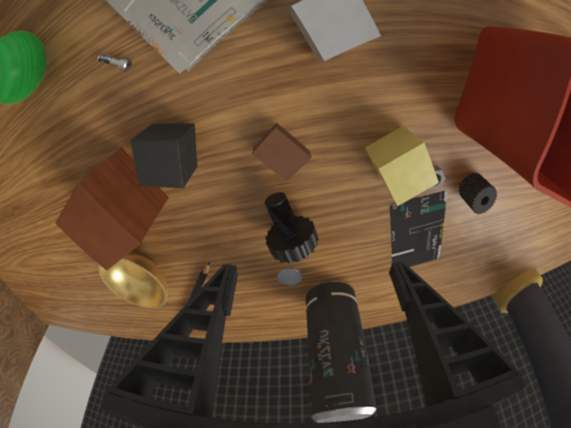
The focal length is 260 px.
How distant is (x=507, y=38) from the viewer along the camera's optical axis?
0.294 ft

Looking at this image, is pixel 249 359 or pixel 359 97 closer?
pixel 359 97

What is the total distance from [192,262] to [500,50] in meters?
0.304

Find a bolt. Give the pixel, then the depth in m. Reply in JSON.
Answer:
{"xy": [289, 234], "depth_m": 0.184}

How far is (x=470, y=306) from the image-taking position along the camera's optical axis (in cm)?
50.9

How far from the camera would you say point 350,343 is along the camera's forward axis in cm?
19.3

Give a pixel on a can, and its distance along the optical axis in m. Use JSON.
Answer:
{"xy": [337, 355], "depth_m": 0.185}

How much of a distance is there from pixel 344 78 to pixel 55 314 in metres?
0.629

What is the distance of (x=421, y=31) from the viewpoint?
120 millimetres

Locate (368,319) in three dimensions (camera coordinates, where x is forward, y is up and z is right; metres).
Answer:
(0.304, -0.136, 0.106)

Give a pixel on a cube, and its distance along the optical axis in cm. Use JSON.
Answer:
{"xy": [334, 25], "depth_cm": 9.9}

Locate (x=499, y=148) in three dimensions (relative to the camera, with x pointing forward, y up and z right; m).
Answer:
(0.111, 0.038, 0.123)

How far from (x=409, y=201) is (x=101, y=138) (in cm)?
25.2

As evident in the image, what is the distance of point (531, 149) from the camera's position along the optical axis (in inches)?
3.39

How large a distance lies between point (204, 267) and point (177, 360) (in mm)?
515

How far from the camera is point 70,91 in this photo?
13.6cm

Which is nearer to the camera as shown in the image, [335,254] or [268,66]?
[268,66]

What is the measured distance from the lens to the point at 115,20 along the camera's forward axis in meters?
0.111

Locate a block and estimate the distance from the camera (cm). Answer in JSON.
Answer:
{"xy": [402, 164], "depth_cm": 14.2}

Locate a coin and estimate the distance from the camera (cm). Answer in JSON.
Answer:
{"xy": [289, 275], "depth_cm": 24.6}

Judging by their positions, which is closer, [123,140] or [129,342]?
[123,140]

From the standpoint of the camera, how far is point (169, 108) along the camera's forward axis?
0.153 metres

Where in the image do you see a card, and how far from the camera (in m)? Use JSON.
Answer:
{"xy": [417, 228], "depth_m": 0.213}
